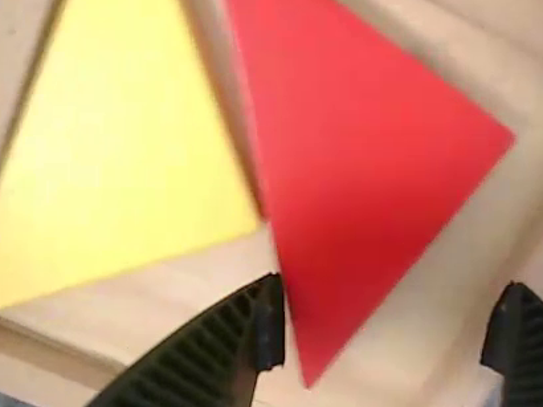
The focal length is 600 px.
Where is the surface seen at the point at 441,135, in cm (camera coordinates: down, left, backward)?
(-1.3, -3.3, -11.3)

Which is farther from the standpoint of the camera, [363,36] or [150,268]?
[150,268]

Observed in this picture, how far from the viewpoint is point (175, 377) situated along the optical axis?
0.096 metres

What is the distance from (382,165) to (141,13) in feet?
0.171

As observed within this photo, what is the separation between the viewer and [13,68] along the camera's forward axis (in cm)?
11.5

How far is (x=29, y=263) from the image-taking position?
0.127 meters

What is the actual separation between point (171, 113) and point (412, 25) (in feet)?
0.160

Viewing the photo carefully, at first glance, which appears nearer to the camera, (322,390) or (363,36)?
(363,36)

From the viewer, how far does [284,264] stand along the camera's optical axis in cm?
12.4

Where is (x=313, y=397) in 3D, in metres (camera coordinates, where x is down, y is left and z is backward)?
(0.046, -0.010, -0.142)

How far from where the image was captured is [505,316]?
106 millimetres

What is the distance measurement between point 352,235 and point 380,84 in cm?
3.1

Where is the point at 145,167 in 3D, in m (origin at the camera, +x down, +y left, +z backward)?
(-0.007, 0.024, -0.118)

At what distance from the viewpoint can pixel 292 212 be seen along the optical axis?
0.393 ft

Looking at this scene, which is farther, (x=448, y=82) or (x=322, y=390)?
(x=322, y=390)

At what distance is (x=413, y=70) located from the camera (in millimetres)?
109

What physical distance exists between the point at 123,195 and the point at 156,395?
4.3 centimetres

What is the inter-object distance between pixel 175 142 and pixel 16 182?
0.107 ft

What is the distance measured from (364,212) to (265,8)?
43mm

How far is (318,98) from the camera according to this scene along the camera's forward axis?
11.2 cm

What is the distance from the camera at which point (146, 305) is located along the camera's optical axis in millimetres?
138
